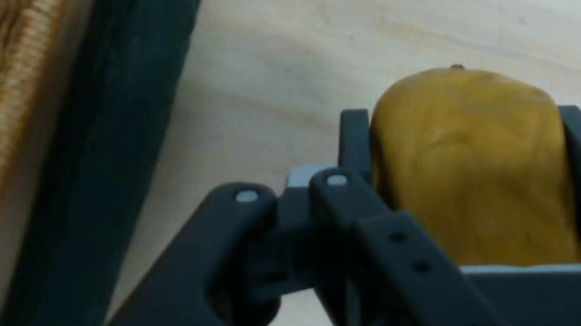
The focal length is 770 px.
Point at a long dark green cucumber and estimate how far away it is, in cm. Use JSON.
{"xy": [116, 109], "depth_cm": 27.8}
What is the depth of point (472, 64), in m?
0.332
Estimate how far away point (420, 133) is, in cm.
17.5
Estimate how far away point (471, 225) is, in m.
0.163
